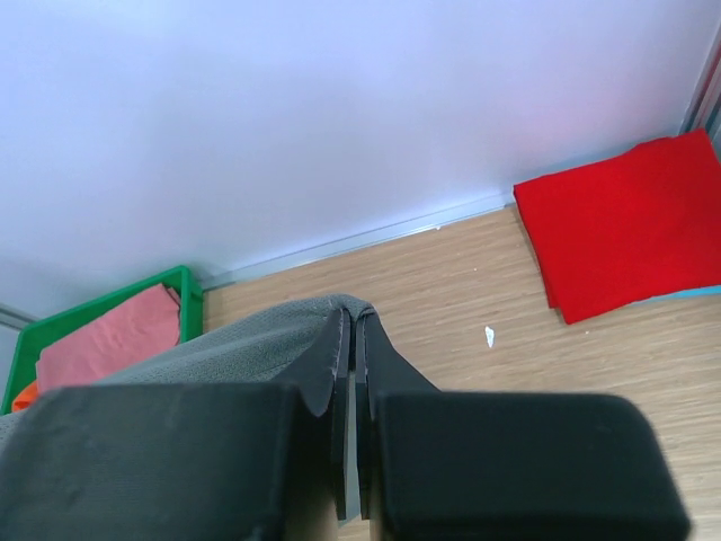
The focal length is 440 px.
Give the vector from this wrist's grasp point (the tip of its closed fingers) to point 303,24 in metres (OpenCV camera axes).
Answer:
(-0.055, -0.261, 0.284)

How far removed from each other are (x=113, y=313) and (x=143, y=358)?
118 millimetres

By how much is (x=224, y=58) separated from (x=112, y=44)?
0.351 feet

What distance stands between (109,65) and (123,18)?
0.191 feet

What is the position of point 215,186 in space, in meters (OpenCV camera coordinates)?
(-0.205, -0.116, 0.615)

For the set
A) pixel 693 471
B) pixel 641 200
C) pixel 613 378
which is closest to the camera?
pixel 693 471

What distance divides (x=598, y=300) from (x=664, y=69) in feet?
0.93

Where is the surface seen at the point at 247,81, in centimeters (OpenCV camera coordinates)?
(-12.6, -20.7, 48.2)

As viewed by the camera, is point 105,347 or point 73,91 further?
point 105,347

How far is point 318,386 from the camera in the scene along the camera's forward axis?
0.278ft

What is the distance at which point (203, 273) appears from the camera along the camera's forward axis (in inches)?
31.40

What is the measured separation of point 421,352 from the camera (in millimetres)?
601

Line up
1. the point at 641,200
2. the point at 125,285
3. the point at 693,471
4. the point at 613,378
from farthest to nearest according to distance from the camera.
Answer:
the point at 125,285
the point at 641,200
the point at 613,378
the point at 693,471

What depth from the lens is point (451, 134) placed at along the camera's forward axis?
22.63 inches

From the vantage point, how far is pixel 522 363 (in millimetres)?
550

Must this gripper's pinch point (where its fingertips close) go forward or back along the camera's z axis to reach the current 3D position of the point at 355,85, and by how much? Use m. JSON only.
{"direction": "forward", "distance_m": 0.350}

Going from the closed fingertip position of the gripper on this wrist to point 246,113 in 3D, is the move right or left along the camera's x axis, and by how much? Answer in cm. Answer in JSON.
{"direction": "left", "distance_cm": 13.3}

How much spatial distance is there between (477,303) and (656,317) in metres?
0.21

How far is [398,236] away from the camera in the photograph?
702mm

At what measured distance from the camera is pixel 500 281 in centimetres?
60.9

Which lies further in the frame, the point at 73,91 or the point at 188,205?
the point at 188,205

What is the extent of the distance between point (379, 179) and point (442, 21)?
0.23 m

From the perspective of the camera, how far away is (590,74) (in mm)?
516

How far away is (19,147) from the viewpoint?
0.52 m

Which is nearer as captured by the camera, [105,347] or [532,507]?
[532,507]

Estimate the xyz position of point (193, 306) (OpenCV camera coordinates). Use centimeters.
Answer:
(-28.0, 6.0, 73.0)

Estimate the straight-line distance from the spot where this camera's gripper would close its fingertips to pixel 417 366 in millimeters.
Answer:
464
